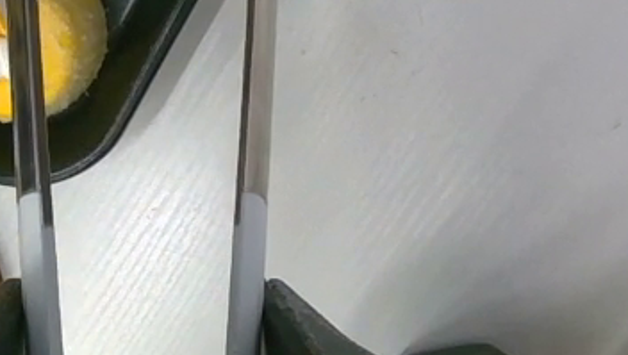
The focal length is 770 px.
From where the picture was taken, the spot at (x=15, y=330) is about 0.116 m away.
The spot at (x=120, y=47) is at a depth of 0.242 m.
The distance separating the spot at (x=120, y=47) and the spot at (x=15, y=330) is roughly 0.143 m.
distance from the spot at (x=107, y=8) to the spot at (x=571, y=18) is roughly 0.144 m
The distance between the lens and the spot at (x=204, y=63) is 0.252 m.
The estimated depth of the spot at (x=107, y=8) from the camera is 0.239 m.
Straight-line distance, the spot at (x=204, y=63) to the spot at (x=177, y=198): 0.049 m.
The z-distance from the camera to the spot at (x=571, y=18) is 0.261 m.
